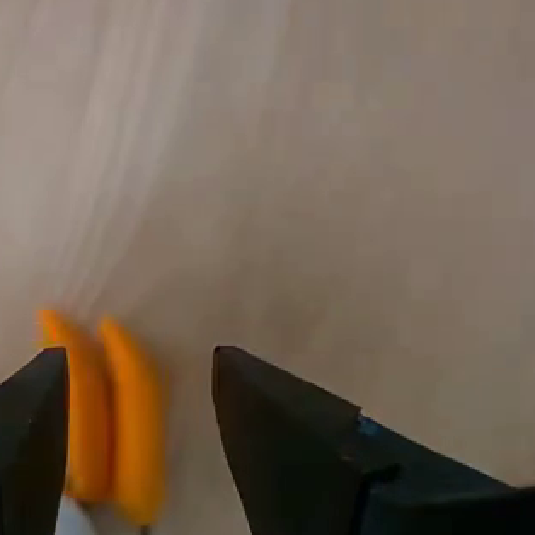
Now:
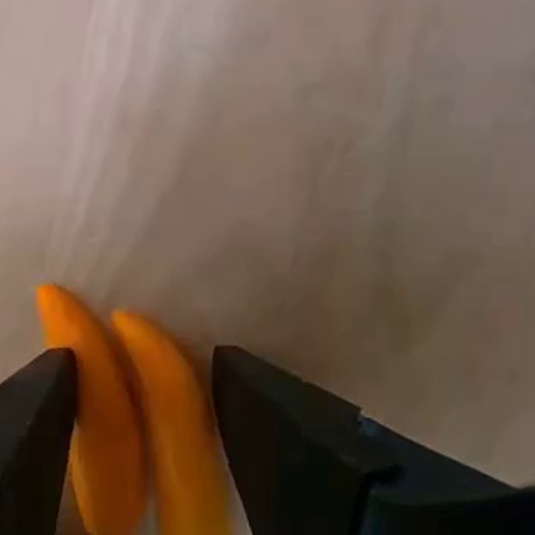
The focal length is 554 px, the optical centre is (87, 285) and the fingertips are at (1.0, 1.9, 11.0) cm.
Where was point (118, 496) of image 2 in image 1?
[94, 463]
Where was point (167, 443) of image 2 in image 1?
[129, 422]
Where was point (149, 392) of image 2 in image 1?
[120, 379]
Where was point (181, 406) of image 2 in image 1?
[143, 389]
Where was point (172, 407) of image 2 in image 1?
[137, 389]
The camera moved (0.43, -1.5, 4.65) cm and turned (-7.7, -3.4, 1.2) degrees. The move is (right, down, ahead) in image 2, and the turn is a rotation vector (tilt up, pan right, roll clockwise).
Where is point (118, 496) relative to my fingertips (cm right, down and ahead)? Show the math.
In image 1: (94, 463)
Lens distortion: small
With the camera's turn undone = (94, 463) rotated by (7.7, 3.4, -1.2) degrees = (129, 384)
Shift in y = 384 - 496 = -112 px
Pixels from centre = 384 - 285 = 99 px
Depth = (focal length * move down - pixels from centre * move ahead) / shift = (554 * (-1.5) - 99 * 4.65) / (-112) = (-831 - 460.35) / (-112) = -1291.35 / (-112) = 11.5 cm
Right of the camera = (x - centre x) * depth / focal length = (118 - 87) * 11.5 / 554 = 0.6 cm
Down from the camera = (y - centre y) * depth / focal length = (496 - 285) * 11.5 / 554 = 4.4 cm
Offset = (right, down, depth) - fingertips = (0.6, 4.4, 11.5) - (1.0, 1.9, 11.0) = (-0.4, 2.5, 0.5) cm
Is that point where the fingertips would close? no
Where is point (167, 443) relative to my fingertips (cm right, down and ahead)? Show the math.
In image 1: (129, 422)
Lens distortion: small
With the camera's turn undone = (129, 422) rotated by (7.7, 3.4, -1.2) degrees = (163, 344)
Shift in y = 344 - 443 = -99 px
Pixels from centre = 344 - 285 = 59 px
Depth = (focal length * move down - pixels from centre * move ahead) / shift = (554 * (-1.5) - 59 * 4.65) / (-99) = (-831 - 274.35) / (-99) = -1105.35 / (-99) = 11.2 cm
Right of the camera = (x - centre x) * depth / focal length = (167 - 87) * 11.2 / 554 = 1.6 cm
Down from the camera = (y - centre y) * depth / focal length = (443 - 285) * 11.2 / 554 = 3.2 cm
Offset = (right, down, depth) - fingertips = (1.6, 3.2, 11.2) - (1.0, 1.9, 11.0) = (0.6, 1.3, 0.2) cm
Is that point where the fingertips would close? maybe
